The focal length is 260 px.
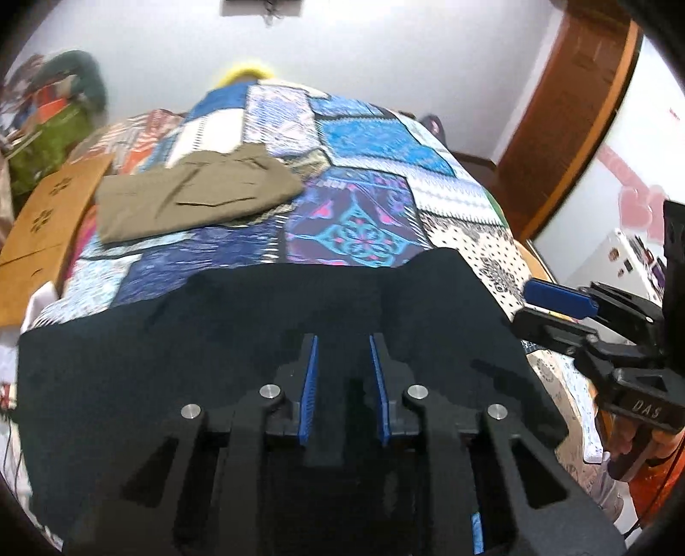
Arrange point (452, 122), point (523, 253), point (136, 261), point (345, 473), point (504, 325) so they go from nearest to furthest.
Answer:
point (345, 473) < point (504, 325) < point (136, 261) < point (523, 253) < point (452, 122)

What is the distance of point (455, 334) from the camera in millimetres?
186

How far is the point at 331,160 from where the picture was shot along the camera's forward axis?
0.394m

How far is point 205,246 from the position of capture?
0.301 metres

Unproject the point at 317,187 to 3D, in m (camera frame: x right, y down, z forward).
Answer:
(-0.033, -0.121, 0.337)

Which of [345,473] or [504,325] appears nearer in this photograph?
[345,473]

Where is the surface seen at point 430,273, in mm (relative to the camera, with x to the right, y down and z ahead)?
(76, -3, 219)

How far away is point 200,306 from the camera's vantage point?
19.2 cm

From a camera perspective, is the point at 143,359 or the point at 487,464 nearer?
the point at 487,464

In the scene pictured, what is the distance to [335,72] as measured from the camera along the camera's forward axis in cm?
118.8

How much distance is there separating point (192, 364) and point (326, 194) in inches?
10.20

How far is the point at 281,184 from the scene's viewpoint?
36.1 cm

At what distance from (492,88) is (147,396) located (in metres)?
2.384

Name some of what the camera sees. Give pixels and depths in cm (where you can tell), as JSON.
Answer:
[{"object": "patchwork quilt", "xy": [364, 145], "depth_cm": 47.2}, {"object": "wooden door", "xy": [570, 107]}]

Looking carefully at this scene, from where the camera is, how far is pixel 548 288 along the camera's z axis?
0.449ft

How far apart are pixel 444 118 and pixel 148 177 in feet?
6.459

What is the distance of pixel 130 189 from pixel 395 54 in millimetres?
1611

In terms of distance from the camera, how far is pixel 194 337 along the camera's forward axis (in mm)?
174
